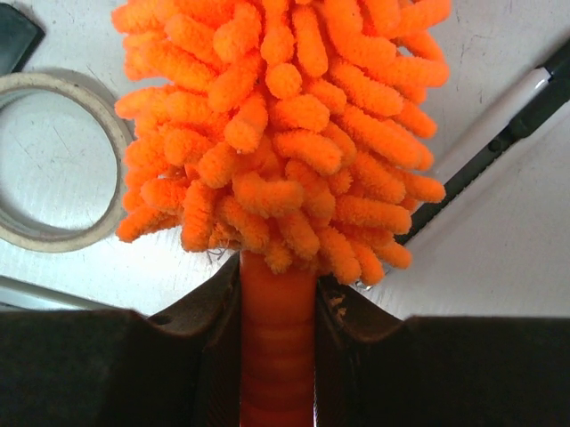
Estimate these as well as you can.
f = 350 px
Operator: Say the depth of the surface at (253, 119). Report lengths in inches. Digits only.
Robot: 3.2
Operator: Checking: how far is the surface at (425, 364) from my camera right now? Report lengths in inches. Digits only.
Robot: 1.4
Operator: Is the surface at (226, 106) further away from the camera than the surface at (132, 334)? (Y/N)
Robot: Y
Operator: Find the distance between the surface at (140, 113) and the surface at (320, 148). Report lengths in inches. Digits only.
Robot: 2.0
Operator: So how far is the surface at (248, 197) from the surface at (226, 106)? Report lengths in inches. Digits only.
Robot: 0.9
